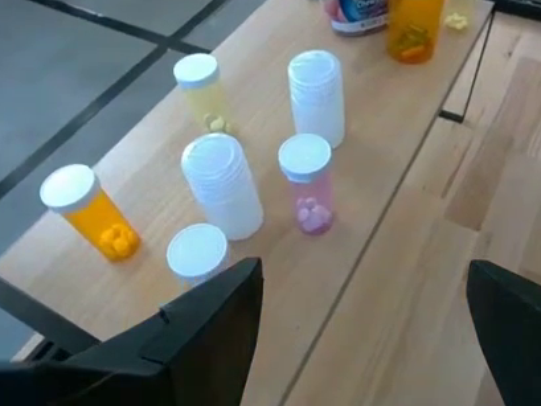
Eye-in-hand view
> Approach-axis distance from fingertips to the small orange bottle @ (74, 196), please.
4.0in from the fingertips.
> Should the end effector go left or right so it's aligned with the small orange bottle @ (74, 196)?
Should be left.
